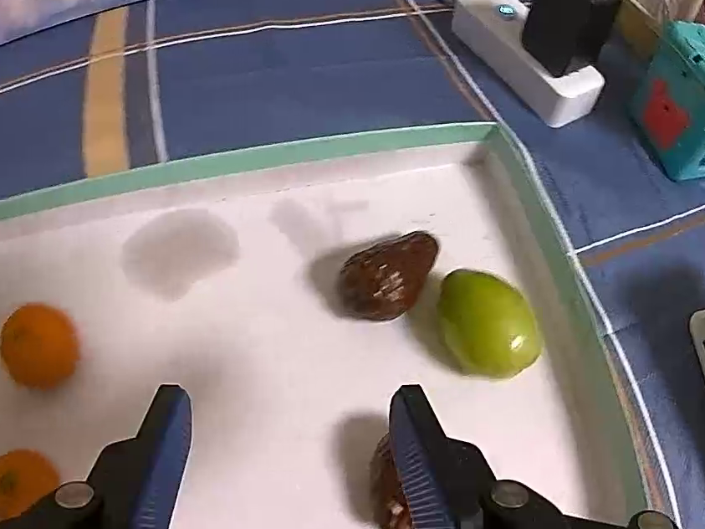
Operator: To place the green fruit located at column 490, row 331 at the horizontal centre of the image, should we move it left or right?
Robot: left
Operator: When the power strip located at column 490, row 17 is moved to the tray located at column 193, row 274, is the motion up or down in the image?
Robot: down
Operator: The tray located at column 193, row 274 is the destination. Which way should the green fruit located at column 490, row 331 be pushed: left or right?
Robot: left
Operator: vertically in the picture, does the dark fruit located at column 383, row 278 go down or up to reach the power strip?
Robot: up
Operator: Is the dark fruit located at column 383, row 278 less wide than 0.014 m?
Robot: No
Operator: Regarding the picture, is the green fruit located at column 490, row 331 down or up from the power strip?
Robot: down
Operator: Is the dark fruit located at column 383, row 278 on the right-hand or left-hand side of the power strip in this picture?
Robot: left
